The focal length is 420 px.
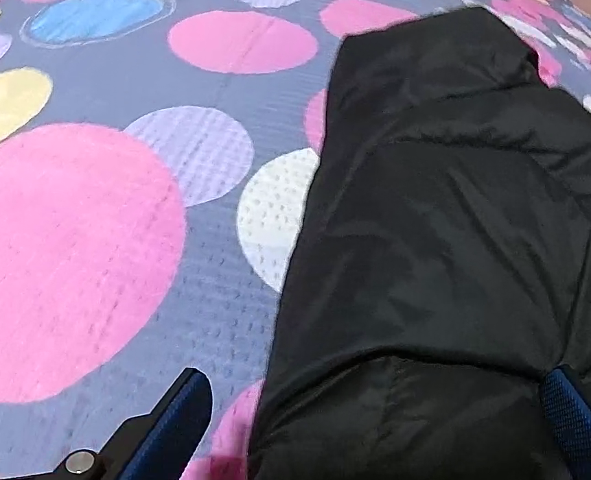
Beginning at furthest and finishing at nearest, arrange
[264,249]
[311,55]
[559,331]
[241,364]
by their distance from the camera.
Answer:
[311,55] > [264,249] > [241,364] > [559,331]

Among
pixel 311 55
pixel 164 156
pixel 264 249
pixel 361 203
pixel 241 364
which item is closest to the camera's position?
pixel 361 203

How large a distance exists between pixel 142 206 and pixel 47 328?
0.079m

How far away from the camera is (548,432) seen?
0.282 ft

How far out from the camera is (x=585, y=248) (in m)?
0.119

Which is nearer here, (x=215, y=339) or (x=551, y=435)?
(x=551, y=435)

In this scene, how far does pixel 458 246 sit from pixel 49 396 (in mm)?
161

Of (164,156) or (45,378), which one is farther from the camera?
(164,156)

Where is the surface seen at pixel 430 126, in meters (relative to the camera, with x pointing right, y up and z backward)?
(0.049, 0.043, -0.149)

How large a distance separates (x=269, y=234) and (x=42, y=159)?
0.146 metres

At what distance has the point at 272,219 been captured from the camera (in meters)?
0.219

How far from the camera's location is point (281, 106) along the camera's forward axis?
28.1cm

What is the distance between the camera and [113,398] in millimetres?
146

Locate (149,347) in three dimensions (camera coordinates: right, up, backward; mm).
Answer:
(-61, -43, -164)

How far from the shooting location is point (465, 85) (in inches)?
6.32

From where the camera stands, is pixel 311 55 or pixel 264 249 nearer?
pixel 264 249

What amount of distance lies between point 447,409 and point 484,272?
43 millimetres

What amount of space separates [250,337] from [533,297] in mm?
113

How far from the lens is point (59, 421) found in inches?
5.33

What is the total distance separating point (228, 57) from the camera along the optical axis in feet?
1.032

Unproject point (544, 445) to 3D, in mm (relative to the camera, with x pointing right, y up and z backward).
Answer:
(60, -52, -83)

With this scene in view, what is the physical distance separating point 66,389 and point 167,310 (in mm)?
57

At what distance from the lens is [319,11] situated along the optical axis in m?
0.412
